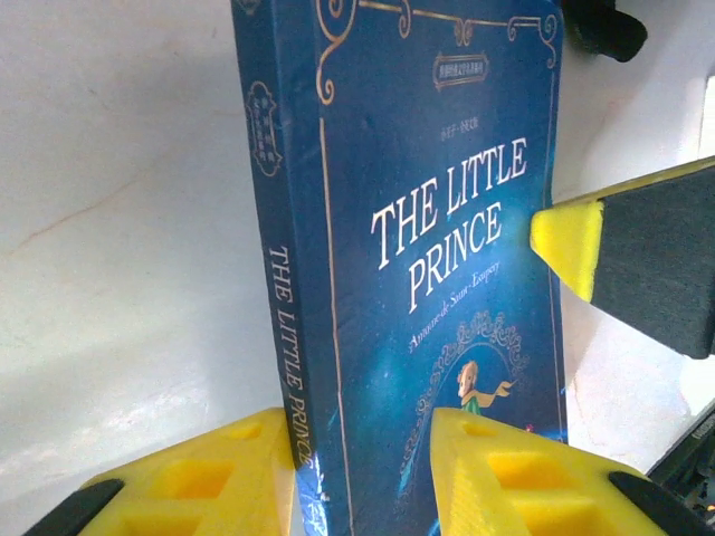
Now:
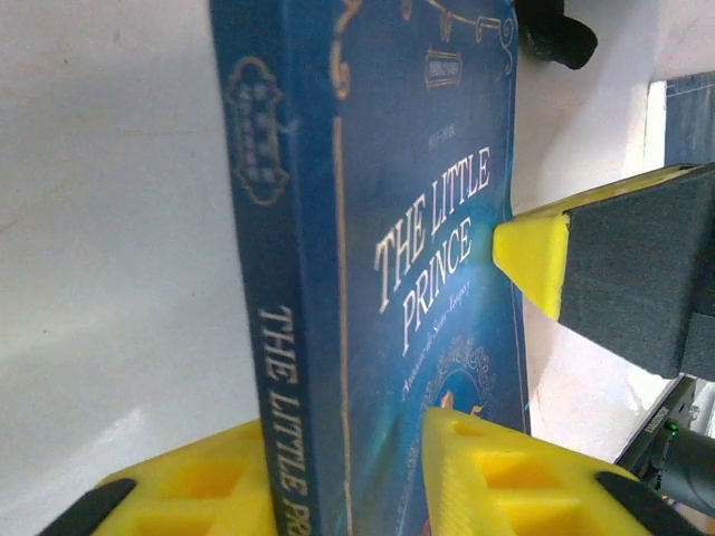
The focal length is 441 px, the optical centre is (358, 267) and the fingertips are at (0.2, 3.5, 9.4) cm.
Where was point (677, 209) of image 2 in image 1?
[709, 196]
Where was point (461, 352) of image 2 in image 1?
[489, 327]
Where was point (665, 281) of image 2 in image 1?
[696, 266]
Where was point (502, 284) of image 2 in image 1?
[538, 268]
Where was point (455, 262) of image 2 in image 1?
[479, 243]
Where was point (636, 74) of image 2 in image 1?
[692, 68]
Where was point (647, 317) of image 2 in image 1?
[678, 300]
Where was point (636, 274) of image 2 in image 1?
[668, 258]
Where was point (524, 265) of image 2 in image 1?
[559, 249]
